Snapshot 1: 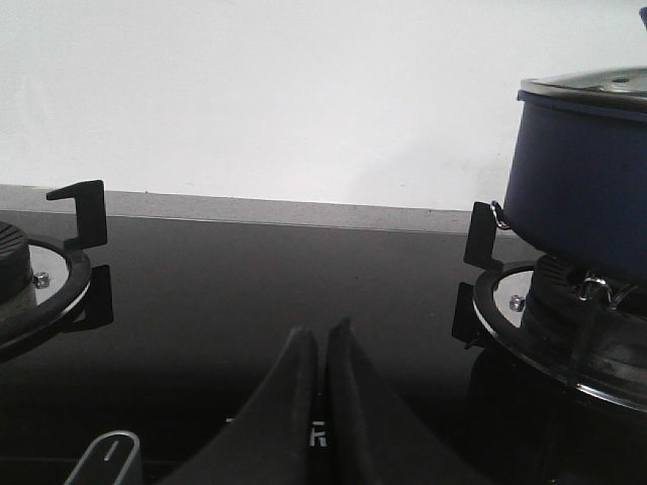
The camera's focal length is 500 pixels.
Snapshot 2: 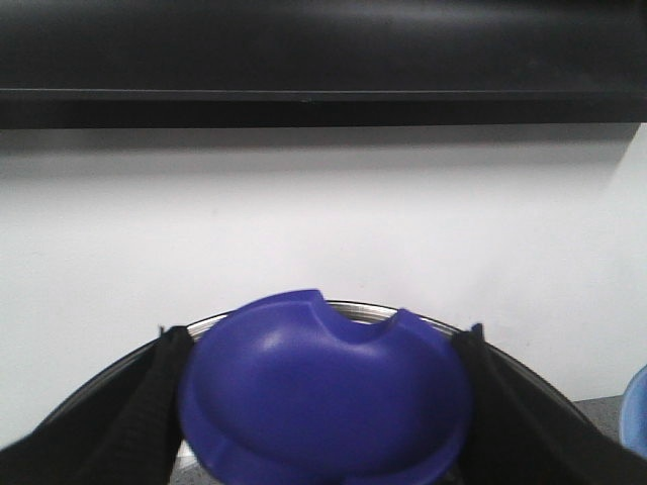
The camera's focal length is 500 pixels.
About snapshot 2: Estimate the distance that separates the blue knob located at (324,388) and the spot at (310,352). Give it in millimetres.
8 millimeters

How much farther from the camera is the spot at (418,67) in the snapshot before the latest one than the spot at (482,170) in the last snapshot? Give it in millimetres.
98 millimeters

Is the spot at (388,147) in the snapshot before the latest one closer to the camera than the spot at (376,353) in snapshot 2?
No

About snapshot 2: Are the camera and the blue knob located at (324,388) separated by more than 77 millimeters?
Yes

